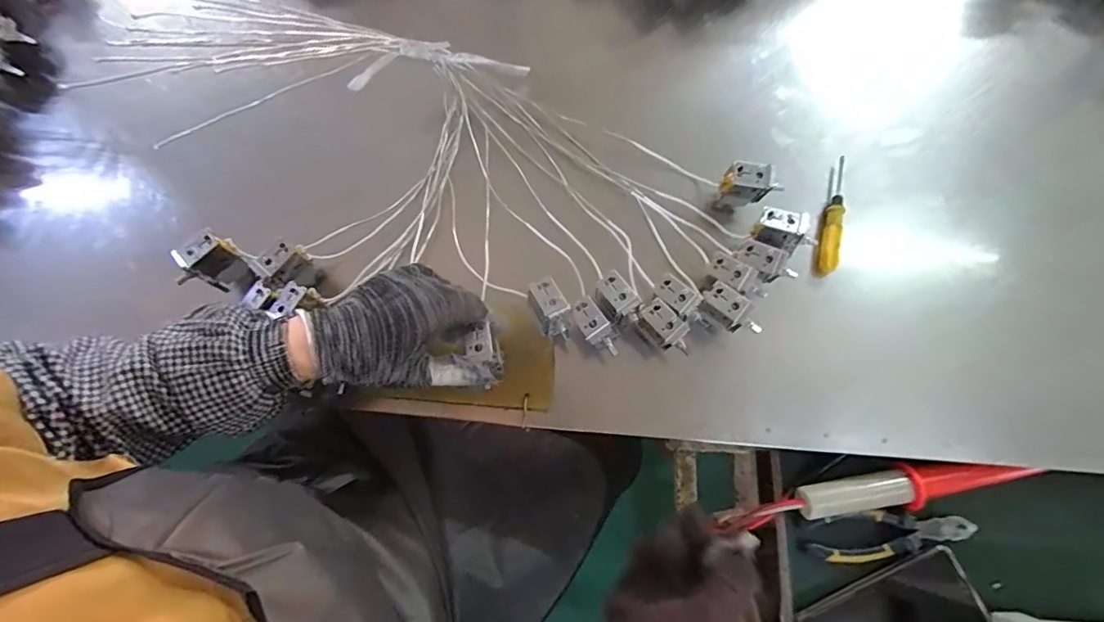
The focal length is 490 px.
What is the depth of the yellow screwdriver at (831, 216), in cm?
49.2
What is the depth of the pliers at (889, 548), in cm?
46.8
